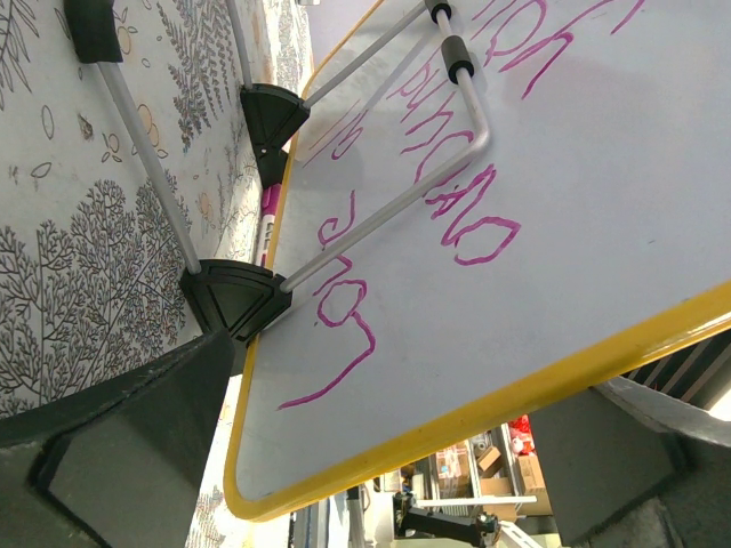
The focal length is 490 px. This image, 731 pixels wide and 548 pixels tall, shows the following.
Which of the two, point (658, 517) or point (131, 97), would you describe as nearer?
point (658, 517)

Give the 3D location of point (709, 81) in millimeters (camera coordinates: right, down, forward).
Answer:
(86, -48, 120)

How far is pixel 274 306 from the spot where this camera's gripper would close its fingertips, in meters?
0.07

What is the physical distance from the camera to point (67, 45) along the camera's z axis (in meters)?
0.12

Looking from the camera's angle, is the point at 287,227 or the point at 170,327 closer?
the point at 170,327

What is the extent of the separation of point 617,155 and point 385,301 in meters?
0.08

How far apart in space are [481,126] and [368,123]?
0.10 meters

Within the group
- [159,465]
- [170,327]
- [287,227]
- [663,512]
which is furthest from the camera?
[287,227]

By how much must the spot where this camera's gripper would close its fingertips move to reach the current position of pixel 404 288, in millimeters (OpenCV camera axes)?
(12, -15, 18)

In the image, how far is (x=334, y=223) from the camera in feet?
0.74

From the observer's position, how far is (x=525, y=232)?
14.0cm

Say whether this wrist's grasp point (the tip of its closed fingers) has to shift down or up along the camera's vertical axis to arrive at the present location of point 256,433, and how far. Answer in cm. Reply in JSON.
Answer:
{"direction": "down", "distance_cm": 3.6}

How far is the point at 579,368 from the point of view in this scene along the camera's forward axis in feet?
0.34

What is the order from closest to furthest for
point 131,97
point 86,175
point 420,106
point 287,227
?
point 86,175 → point 131,97 → point 420,106 → point 287,227

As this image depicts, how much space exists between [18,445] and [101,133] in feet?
0.33

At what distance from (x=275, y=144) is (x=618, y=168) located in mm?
234

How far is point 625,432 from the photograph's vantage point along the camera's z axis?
8.1 cm

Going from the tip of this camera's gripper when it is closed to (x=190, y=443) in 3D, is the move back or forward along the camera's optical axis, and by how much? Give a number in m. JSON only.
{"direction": "back", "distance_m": 0.031}

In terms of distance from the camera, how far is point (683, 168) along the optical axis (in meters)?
0.11

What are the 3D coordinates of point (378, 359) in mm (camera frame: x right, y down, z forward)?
(4, 27, 157)

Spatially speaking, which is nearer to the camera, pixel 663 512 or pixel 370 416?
pixel 663 512

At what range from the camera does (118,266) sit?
0.477 feet

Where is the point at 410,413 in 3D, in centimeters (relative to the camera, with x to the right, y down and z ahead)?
(1.3, 3.9, 13.5)

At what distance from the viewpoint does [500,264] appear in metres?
0.14

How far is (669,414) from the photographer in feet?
0.26

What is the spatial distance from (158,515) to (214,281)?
108 mm

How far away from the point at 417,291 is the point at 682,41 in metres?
0.10
